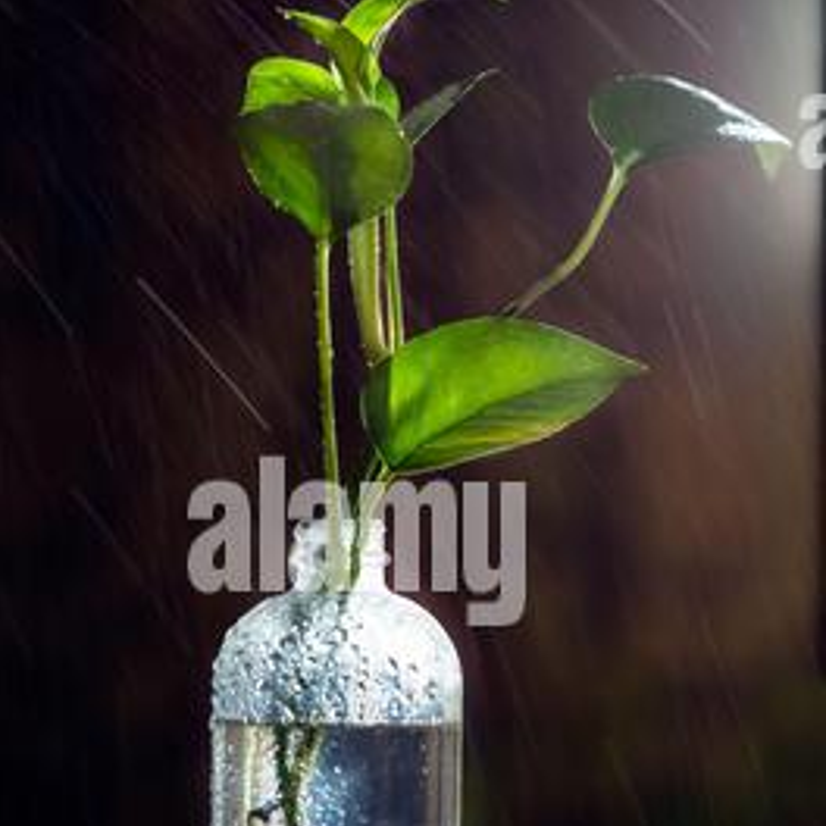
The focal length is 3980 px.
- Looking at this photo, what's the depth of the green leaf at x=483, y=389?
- 99.1 cm
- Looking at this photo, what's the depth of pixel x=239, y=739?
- 100.2 cm
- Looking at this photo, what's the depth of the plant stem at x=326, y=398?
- 101.1 cm
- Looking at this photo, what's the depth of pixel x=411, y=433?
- 99.5 cm
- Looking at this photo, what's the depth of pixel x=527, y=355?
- 98.5 cm
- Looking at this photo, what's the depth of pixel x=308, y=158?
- 97.9 cm
